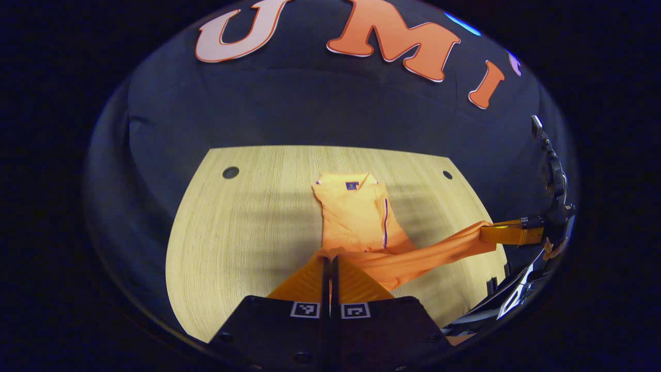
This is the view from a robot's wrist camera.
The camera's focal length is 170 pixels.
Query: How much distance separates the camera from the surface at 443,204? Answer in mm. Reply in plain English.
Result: The surface at 443,204 is at a depth of 496 millimeters.
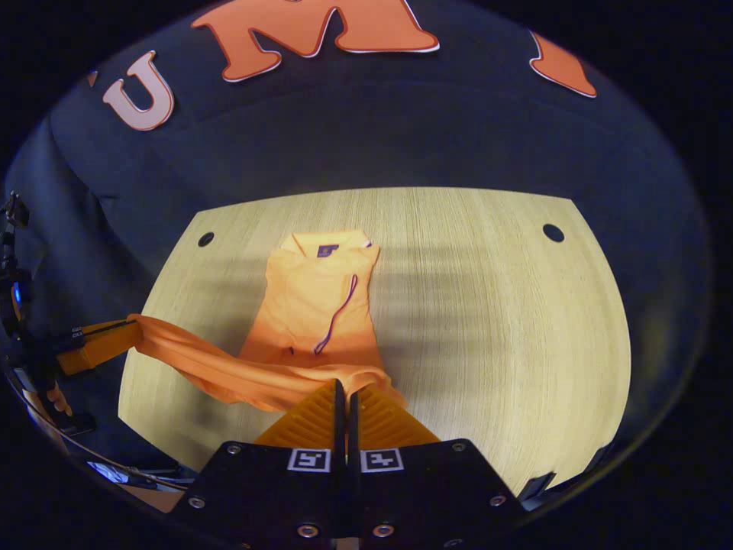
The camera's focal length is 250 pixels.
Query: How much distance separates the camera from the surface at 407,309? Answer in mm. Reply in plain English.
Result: The surface at 407,309 is at a depth of 364 millimeters.
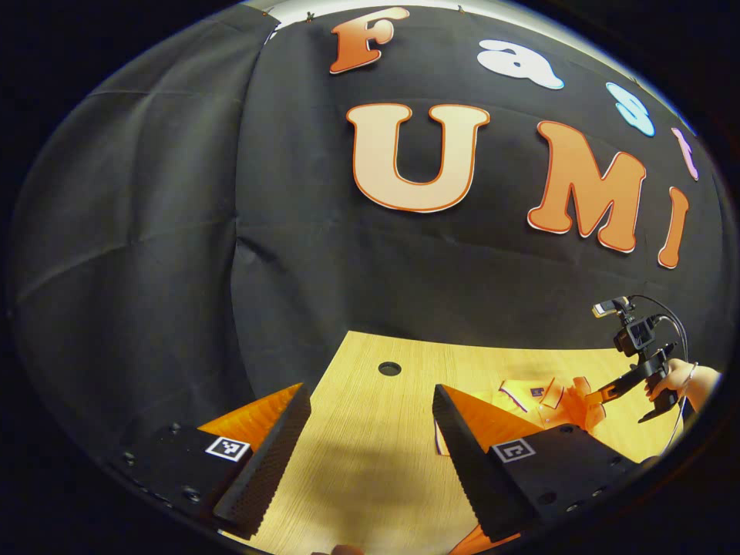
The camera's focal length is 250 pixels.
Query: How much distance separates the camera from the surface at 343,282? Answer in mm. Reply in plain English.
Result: The surface at 343,282 is at a depth of 663 millimeters.
